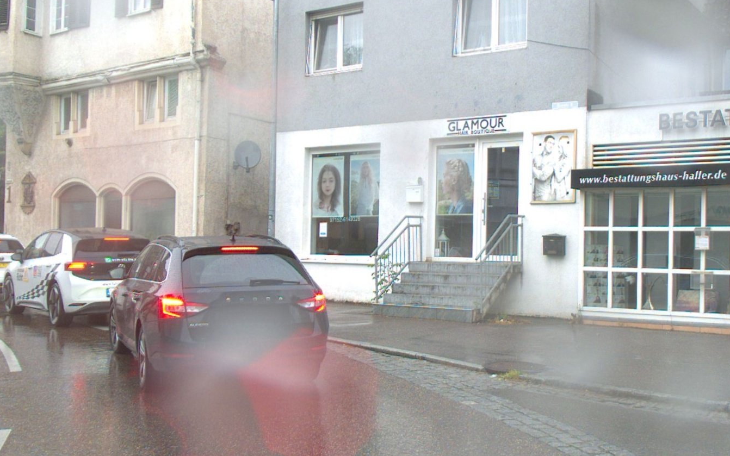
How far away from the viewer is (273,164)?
64.9 ft

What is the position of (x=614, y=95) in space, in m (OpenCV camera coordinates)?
(4.79, -2.42, 16.65)

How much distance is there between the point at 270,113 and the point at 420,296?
9728mm

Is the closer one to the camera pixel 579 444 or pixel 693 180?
pixel 579 444

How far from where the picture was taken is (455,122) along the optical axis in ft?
56.7

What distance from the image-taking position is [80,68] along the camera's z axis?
993 inches

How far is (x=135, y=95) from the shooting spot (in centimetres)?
2395

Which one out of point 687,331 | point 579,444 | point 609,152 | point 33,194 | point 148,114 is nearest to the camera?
point 579,444

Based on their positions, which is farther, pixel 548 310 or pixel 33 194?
pixel 33 194

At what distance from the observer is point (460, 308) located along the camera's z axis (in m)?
15.1

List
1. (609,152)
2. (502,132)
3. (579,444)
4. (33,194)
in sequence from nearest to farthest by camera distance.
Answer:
(579,444), (609,152), (502,132), (33,194)

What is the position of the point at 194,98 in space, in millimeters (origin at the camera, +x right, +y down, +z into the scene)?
(-4260, -3096, 22336)

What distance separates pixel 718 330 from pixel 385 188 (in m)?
7.35

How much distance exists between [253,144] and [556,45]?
9158mm

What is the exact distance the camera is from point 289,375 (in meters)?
8.17

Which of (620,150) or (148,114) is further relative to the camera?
(148,114)

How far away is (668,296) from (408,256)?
535 centimetres

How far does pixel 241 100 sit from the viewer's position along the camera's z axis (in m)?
23.0

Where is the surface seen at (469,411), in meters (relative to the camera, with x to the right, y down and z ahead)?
(0.94, 1.58, 7.83)

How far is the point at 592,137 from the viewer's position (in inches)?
614

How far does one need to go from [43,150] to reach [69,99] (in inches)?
68.7

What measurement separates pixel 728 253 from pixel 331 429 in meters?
9.08

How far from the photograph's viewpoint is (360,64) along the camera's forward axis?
63.4ft
